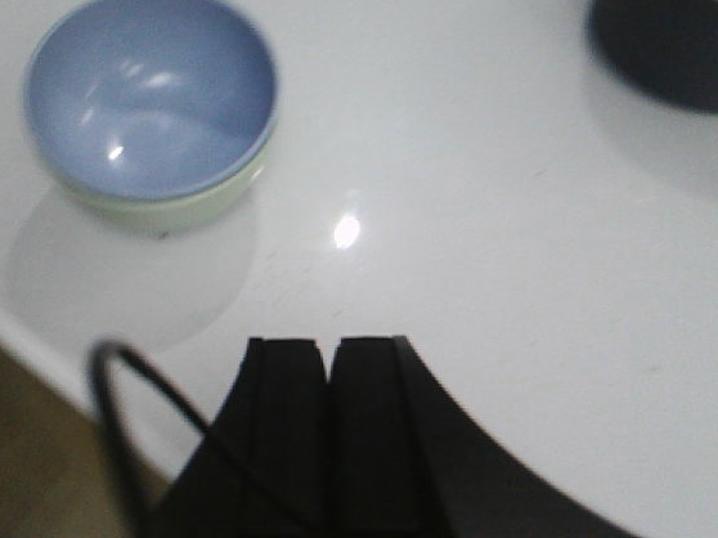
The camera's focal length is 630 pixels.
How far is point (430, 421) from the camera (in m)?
0.086
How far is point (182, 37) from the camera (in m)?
0.381
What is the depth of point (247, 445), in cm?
8.4
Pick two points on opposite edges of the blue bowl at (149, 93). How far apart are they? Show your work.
Physical span ≈ 13.1 cm
Edge pixels: (24, 98), (275, 90)
Span in the image = √((275 − 24)² + (98 − 90)²) = 251 px
